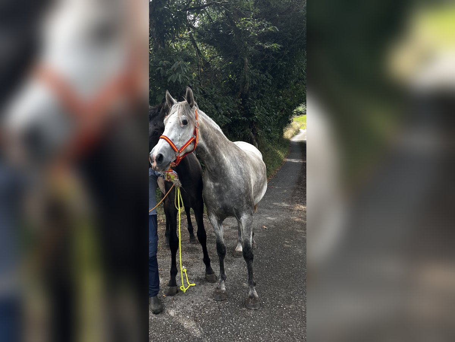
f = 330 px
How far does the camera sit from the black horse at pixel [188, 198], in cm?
Approximately 316.8 cm.
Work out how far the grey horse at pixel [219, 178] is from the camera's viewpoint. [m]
Estimated at 2.899 m.
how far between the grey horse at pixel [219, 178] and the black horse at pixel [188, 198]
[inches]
Around 17.6 in.
